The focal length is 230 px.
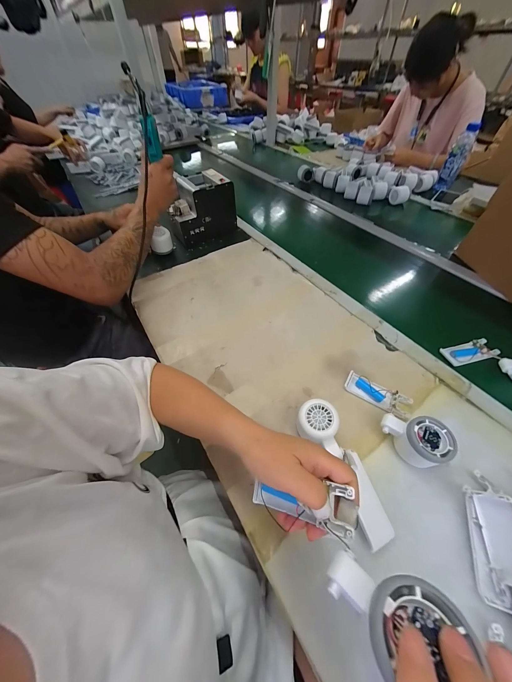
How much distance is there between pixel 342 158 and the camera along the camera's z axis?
1249 millimetres

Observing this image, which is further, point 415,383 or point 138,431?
point 415,383

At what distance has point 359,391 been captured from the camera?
1.330ft

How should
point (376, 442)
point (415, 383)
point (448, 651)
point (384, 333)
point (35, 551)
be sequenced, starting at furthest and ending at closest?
point (384, 333)
point (415, 383)
point (376, 442)
point (35, 551)
point (448, 651)

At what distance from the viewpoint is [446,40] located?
0.819 meters

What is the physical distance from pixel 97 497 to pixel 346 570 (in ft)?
0.686

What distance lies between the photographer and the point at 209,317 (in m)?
0.542

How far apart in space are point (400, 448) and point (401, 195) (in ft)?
3.123

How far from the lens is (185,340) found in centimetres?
49.1

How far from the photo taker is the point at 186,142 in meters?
1.491

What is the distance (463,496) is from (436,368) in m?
0.212

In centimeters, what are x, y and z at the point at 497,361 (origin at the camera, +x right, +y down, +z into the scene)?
(45.8, 3.9, 44.2)

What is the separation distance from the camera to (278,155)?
1507 mm

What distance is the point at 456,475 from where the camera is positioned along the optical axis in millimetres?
324

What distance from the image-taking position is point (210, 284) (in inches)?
23.95

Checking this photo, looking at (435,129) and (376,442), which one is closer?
(376,442)

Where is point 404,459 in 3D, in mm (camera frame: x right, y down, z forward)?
(213, 171, 336)

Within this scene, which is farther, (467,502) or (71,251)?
(71,251)

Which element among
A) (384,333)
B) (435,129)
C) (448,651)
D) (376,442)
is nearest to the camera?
(448,651)

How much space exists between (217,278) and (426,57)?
117.1 cm

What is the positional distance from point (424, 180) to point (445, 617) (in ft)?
4.207

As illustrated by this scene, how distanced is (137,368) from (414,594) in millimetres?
324

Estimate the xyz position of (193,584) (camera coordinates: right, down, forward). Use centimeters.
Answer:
(-5.9, 22.9, 21.9)
